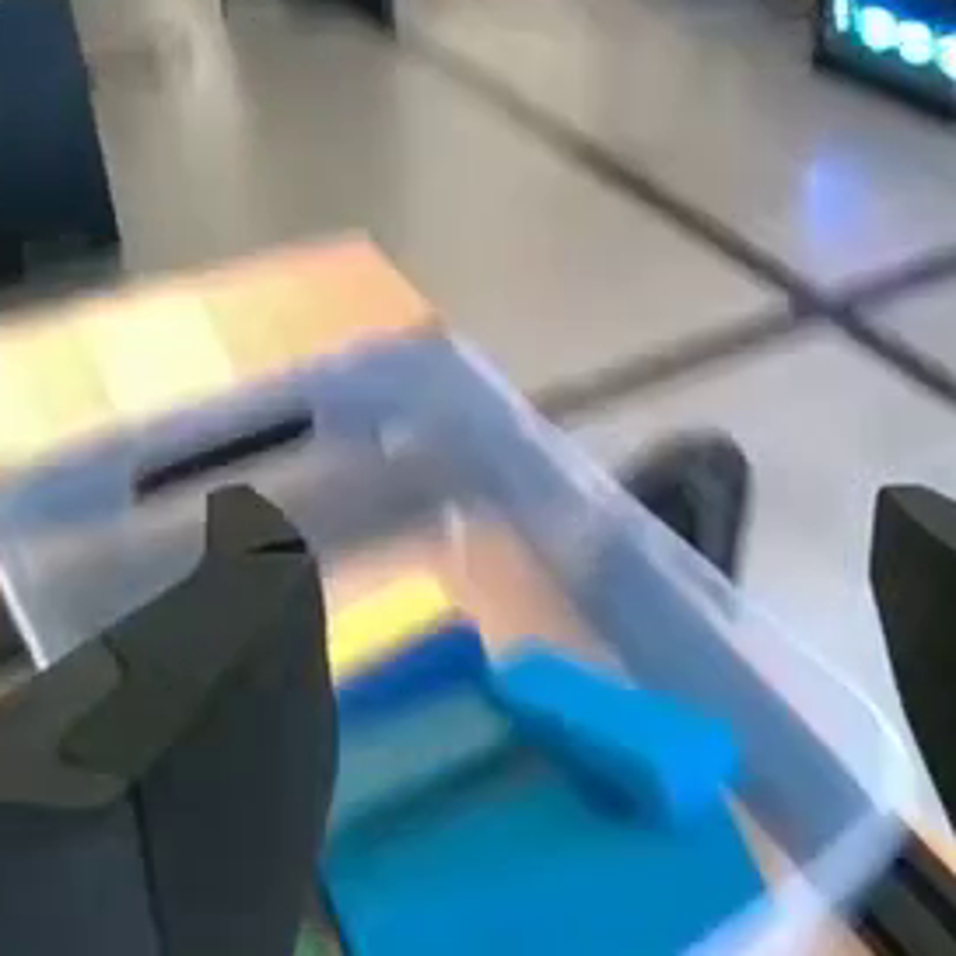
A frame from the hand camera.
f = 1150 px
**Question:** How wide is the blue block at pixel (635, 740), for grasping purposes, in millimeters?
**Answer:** Looks like 23 mm.

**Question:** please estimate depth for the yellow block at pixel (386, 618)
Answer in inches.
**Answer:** It's about 12.4 in away.

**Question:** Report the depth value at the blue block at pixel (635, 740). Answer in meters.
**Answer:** The depth is 0.261 m.

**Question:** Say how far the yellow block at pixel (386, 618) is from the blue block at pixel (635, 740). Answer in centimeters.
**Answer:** They're about 8.4 cm apart.

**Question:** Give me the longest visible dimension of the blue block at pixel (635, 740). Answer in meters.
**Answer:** Approximately 0.064 m.

